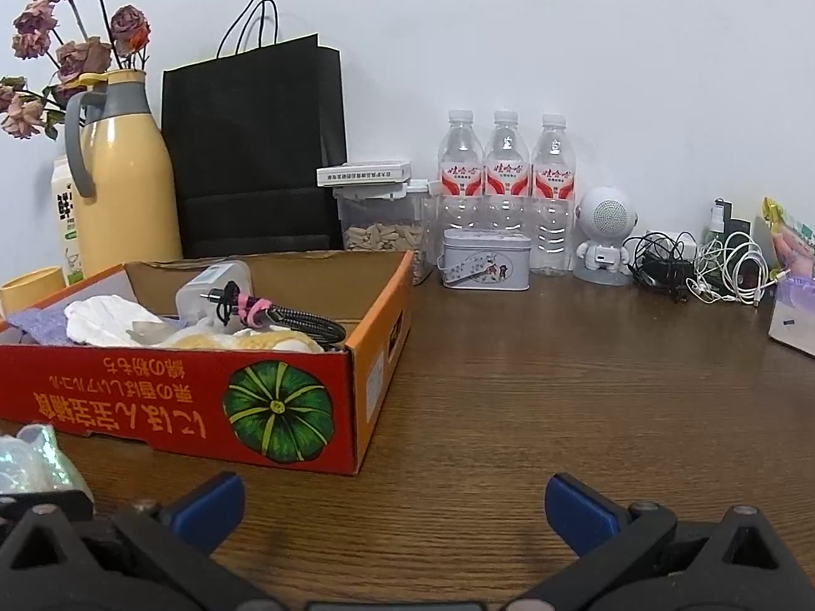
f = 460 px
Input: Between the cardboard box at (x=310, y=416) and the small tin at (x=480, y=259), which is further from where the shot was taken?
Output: small tin
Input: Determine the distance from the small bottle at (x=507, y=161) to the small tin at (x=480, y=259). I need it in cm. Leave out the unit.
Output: 15.7
